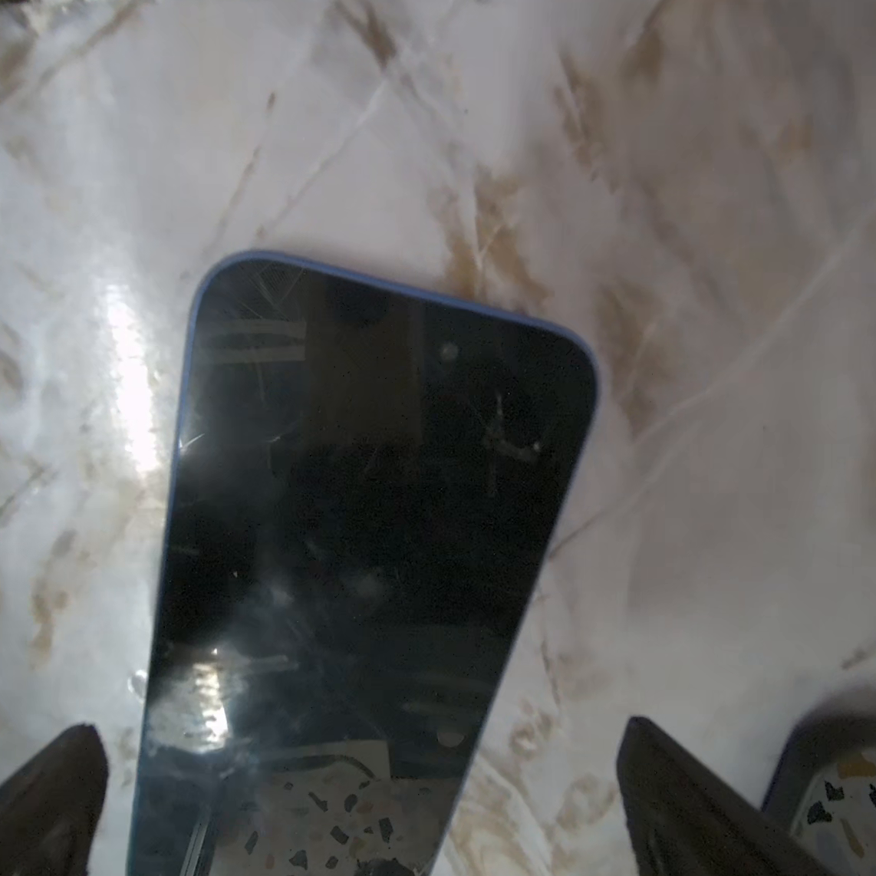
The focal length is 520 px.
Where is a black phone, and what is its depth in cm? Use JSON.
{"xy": [383, 426], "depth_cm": 9.3}
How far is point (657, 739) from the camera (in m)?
0.086
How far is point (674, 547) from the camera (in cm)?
11.0
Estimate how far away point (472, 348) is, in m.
0.089
